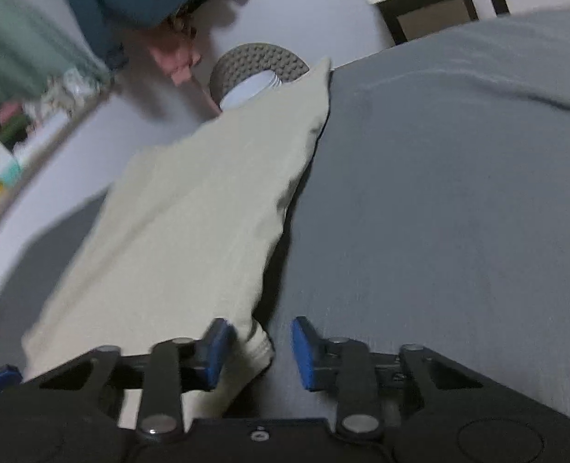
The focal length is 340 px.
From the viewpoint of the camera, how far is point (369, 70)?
294 mm

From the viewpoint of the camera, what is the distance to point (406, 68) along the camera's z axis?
26.0 centimetres

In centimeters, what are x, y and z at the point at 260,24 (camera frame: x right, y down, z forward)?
(-9.2, -92.0, 132.6)

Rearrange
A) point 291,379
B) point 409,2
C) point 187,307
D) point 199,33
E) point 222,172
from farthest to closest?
point 199,33 > point 409,2 > point 222,172 > point 187,307 > point 291,379

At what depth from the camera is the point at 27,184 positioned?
84.9 centimetres

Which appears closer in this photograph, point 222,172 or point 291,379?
point 291,379

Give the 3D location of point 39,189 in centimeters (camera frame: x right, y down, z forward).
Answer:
(-77.2, -14.3, 88.4)

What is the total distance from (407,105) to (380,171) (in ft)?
0.227

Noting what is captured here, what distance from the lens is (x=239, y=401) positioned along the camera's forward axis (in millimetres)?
130

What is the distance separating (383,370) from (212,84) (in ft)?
5.551

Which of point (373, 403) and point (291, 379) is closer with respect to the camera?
point (373, 403)

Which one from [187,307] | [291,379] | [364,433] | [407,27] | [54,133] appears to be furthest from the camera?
[407,27]

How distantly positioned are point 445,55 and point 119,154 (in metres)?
1.228

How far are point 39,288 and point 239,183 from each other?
16.92 inches

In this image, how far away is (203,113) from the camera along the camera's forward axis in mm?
1605

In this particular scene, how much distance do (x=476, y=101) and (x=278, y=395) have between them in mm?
204

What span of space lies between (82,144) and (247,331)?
1.205m

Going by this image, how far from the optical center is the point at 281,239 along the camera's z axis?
0.200 metres

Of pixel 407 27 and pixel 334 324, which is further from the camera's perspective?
pixel 407 27

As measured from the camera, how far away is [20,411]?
0.152 feet

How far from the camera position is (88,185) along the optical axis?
104.9 centimetres

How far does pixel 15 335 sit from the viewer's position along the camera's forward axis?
396mm

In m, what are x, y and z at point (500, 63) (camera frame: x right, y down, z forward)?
(0.161, -0.125, 0.195)
